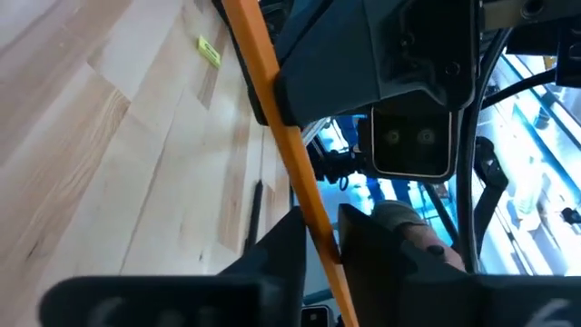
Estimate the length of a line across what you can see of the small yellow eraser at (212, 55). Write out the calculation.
Actual span ≈ 4.4 cm
Edge pixels: (198, 41), (220, 64)
Span in the image = sqrt((220 - 198)^2 + (64 - 41)^2) = 32 px
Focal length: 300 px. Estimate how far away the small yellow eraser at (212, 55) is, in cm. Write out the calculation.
Distance = focal length * actual span / span in the image = 300 * 4.4 / 32 = 41.2 cm
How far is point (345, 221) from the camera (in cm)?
9.2
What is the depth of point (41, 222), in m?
0.167
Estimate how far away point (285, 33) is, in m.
0.092
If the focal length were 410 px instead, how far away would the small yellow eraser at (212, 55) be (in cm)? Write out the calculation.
Distance = focal length * actual span / span in the image = 410 * 4.4 / 32 = 56.4 cm
